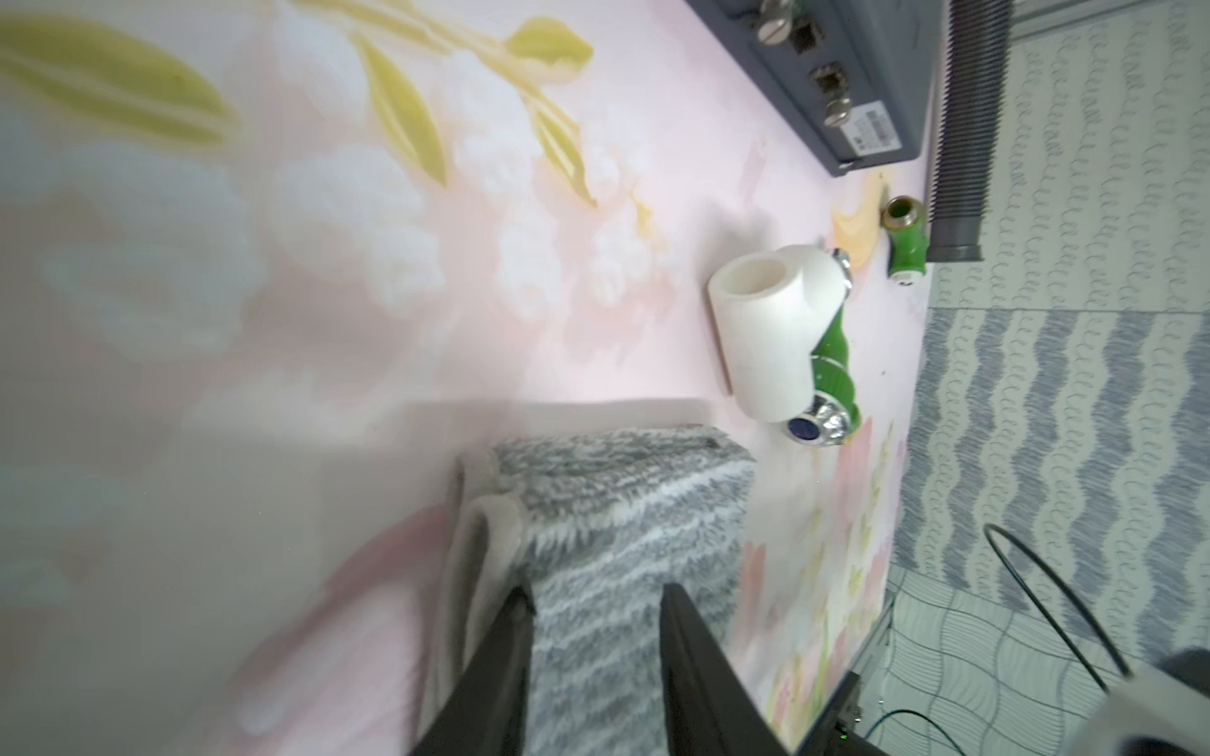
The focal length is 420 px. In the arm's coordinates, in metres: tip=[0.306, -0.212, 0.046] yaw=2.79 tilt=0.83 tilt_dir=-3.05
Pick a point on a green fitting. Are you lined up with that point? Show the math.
Green fitting: at (905, 211)
Where the gripper would land if lowered vertically: (564, 583)
Gap right in the picture ≈ 0.362 m
Gap up in the picture ≈ 0.130 m
Picture right, in the arm's axes = (cos(yaw), sin(yaw)) = (cos(2.79), sin(2.79)) = (-0.939, 0.344)
Picture up, in the arm's axes = (-sin(yaw), cos(yaw)) = (-0.344, -0.939)
Move = gap right × picture right + gap up × picture up = 0.362 × (-0.939, 0.344) + 0.130 × (-0.344, -0.939) = (-0.385, 0.002) m
Goal = tip + move = (0.306, -0.212) + (-0.385, 0.002) = (-0.079, -0.210) m
Length of the move = √((-0.385)² + 0.002²) = 0.385 m
Lined up (within 0.02 m)? 0.385 ≥ 0.02, so no
